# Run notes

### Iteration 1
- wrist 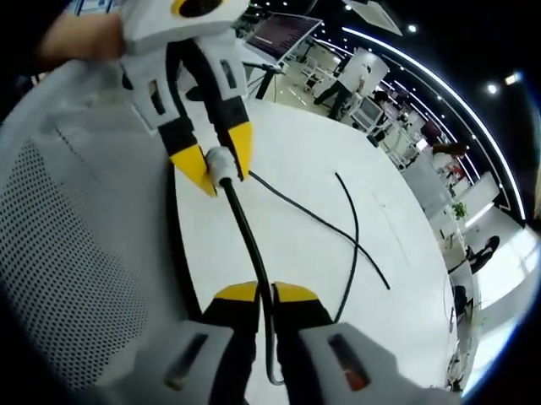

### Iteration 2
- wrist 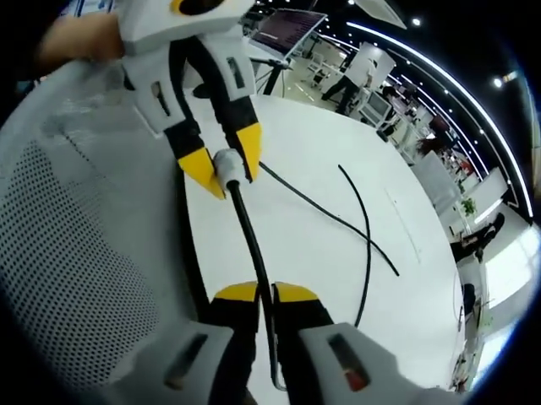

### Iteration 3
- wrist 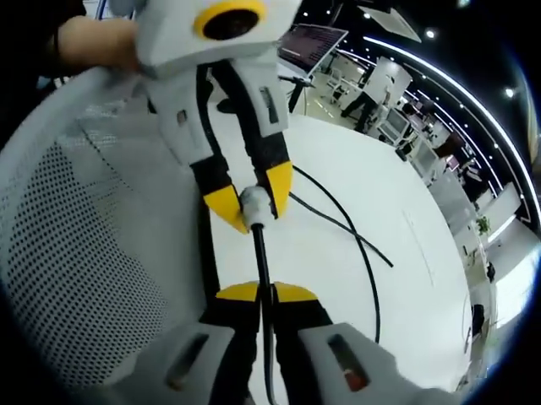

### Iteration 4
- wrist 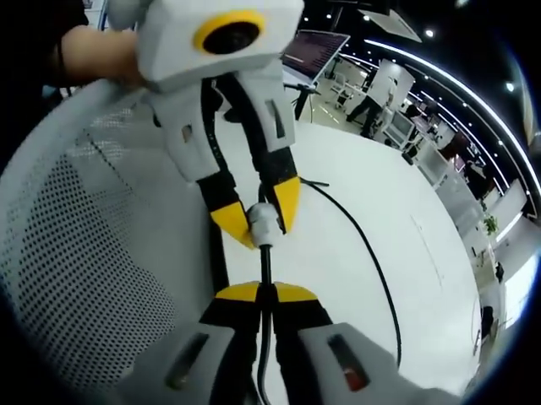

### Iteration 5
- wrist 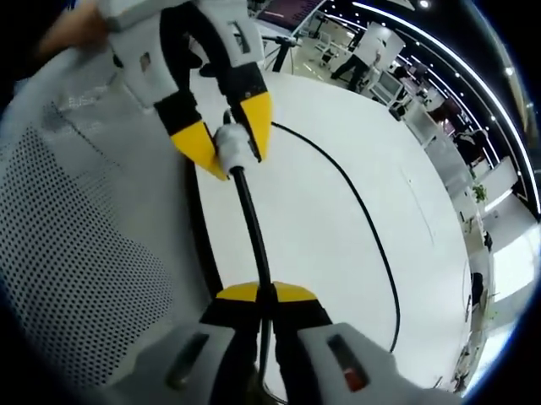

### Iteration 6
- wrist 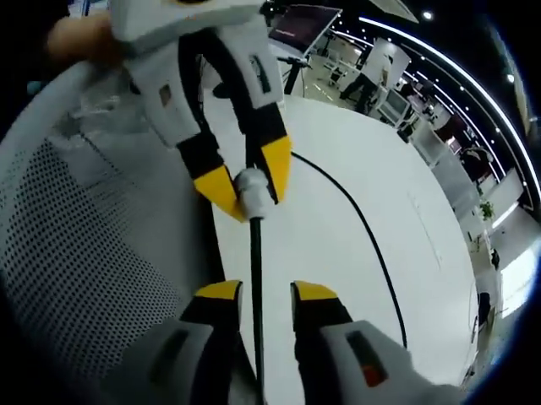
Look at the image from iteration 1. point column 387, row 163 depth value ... 84.2 cm
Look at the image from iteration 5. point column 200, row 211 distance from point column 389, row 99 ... 305.3 cm
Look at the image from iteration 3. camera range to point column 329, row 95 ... 397.7 cm
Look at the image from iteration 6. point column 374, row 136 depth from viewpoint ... 60.4 cm
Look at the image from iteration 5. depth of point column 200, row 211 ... 22.3 cm
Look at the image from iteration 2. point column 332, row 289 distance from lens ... 24.7 cm
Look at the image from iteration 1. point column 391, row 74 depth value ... 348.6 cm
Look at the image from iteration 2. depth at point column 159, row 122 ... 8.4 cm
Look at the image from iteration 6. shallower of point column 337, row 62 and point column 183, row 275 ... point column 183, row 275
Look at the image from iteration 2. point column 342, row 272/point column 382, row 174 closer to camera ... point column 342, row 272
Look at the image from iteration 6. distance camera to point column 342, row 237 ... 28.6 cm
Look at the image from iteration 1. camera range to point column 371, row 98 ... 219.4 cm
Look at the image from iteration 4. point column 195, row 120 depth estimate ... 8.3 cm
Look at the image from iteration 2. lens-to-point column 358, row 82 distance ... 264.6 cm
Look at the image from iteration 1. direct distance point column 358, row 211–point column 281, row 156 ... 24.2 cm
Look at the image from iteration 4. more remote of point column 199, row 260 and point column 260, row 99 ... point column 199, row 260
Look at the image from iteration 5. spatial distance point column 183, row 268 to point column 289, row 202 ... 17.3 cm
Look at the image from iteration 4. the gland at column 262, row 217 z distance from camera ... 11.5 cm
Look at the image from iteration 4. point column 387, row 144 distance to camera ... 262.4 cm
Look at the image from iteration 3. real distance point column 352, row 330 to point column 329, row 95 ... 520.3 cm
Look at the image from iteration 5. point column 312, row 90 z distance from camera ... 49.7 cm
